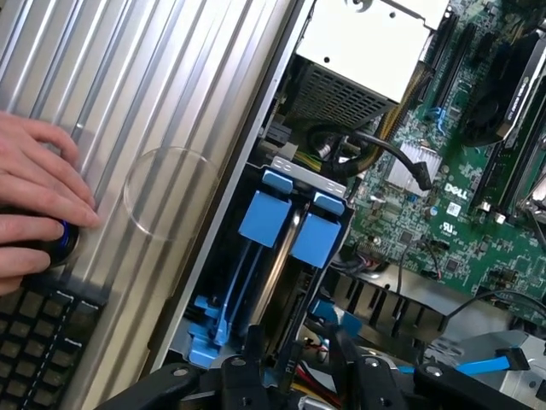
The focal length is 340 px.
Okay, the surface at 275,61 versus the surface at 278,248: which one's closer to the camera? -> the surface at 275,61
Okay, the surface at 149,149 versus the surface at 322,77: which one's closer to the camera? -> the surface at 322,77
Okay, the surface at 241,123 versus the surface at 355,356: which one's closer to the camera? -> the surface at 355,356
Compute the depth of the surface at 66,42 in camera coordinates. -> 32.0cm
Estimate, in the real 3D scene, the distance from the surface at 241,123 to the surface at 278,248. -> 18.6cm
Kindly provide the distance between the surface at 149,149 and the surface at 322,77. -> 21.2cm
